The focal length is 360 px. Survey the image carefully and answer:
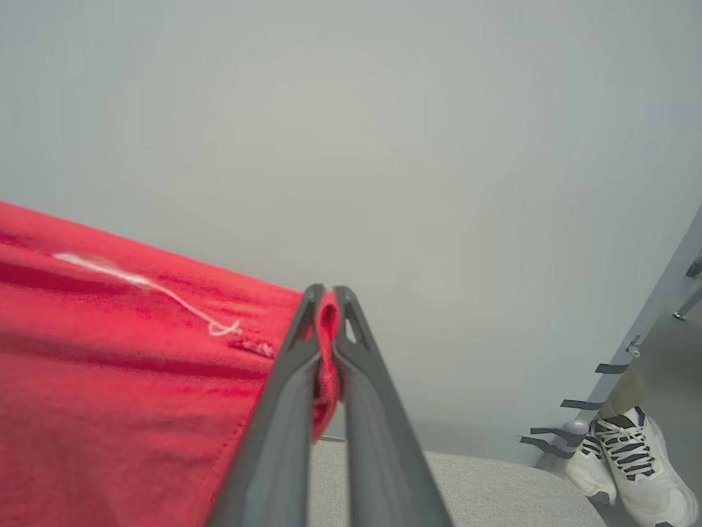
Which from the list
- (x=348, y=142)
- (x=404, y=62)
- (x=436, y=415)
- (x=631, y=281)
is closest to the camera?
(x=404, y=62)

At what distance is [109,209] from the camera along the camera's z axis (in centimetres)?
50.5

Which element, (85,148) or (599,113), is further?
(85,148)

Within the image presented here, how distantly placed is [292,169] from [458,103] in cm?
20.5

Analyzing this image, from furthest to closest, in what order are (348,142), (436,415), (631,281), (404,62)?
1. (436,415)
2. (631,281)
3. (348,142)
4. (404,62)

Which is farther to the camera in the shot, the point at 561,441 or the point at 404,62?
the point at 561,441

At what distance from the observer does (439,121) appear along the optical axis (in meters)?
0.412

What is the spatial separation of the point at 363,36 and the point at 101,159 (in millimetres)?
382

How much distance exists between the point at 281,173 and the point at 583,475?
810 mm

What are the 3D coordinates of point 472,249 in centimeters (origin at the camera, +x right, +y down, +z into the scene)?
(16.1, -1.8, 49.3)

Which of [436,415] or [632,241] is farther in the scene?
[436,415]

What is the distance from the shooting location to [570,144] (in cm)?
41.3

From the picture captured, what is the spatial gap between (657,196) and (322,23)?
42.4cm

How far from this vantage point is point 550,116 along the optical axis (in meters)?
0.400

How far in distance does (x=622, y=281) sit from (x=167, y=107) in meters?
0.628

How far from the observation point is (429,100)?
1.318 ft

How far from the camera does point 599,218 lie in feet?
1.496

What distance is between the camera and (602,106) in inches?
15.40

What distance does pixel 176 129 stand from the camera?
435 mm

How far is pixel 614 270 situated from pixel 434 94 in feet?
1.082

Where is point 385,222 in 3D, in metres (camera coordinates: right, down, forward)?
(0.044, -0.055, 0.481)

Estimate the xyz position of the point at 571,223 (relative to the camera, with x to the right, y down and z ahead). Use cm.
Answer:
(26.9, -4.9, 46.2)

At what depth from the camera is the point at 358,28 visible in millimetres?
370
